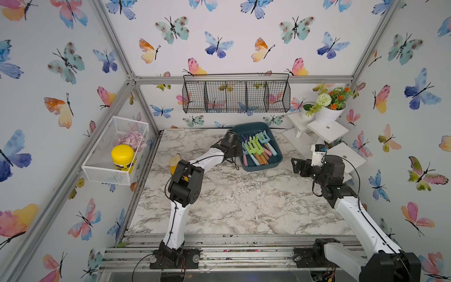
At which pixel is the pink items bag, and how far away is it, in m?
(135, 139), 0.705 m
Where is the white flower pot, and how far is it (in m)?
(327, 116), 0.894 m
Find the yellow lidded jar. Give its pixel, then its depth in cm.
(122, 154), 64.5 cm
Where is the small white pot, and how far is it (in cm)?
(305, 106), 104.2 cm
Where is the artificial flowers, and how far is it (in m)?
(336, 99), 0.843 m
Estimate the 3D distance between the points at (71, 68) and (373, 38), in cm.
124.5
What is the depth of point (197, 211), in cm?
88.7
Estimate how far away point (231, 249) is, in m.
0.787
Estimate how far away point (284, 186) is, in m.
0.977
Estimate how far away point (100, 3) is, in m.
0.709
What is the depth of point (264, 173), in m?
1.027
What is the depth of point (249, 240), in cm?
82.4
